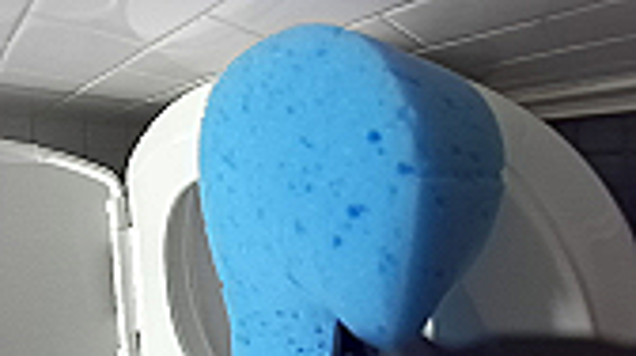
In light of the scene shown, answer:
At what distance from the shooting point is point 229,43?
0.874 ft

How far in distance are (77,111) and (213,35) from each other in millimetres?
439

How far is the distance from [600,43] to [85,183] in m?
0.556

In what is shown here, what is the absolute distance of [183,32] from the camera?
0.248m

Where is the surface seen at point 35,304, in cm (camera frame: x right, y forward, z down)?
(-32.1, 38.5, 14.6)

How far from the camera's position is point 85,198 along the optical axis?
420mm

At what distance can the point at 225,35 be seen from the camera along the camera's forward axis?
0.824 feet

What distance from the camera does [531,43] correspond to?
26.4 centimetres

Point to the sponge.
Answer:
(342,179)

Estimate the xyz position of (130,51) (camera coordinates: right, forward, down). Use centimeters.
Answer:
(-15.6, 28.9, -11.4)

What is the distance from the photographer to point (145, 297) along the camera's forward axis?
405 millimetres

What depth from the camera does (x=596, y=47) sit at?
0.886 ft

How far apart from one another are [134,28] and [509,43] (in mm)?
292

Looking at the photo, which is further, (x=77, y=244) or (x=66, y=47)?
(x=77, y=244)

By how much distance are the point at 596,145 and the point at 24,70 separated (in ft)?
2.320

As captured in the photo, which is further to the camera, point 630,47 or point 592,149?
point 592,149

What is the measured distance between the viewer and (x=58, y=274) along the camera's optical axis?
0.399 m
